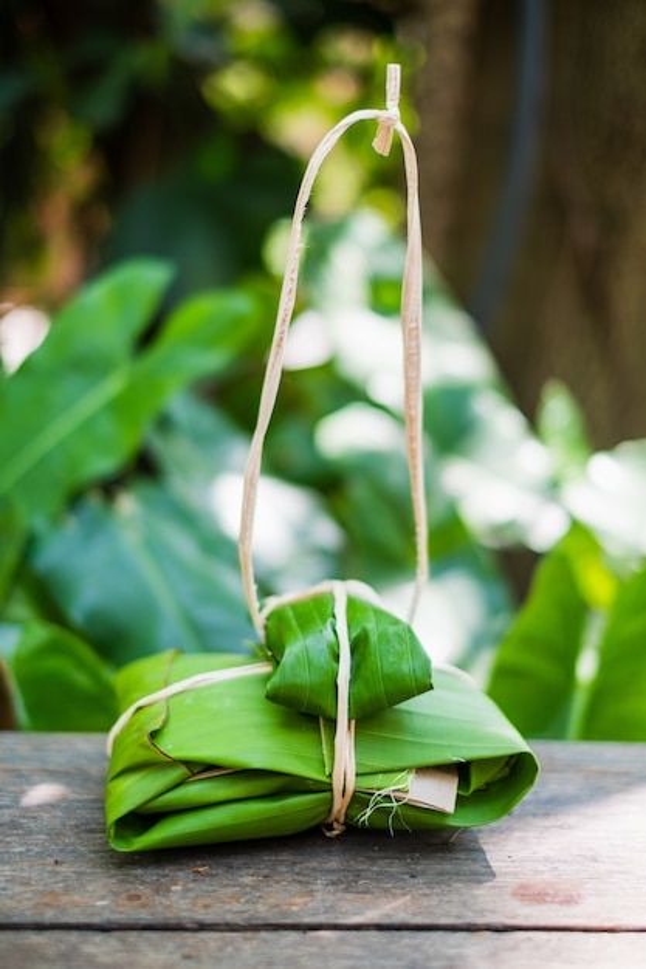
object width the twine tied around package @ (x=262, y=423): 6.8 centimeters.
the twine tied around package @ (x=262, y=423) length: 32.1 centimeters.
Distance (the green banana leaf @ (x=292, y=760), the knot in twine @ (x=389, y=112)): 27.1 centimeters.
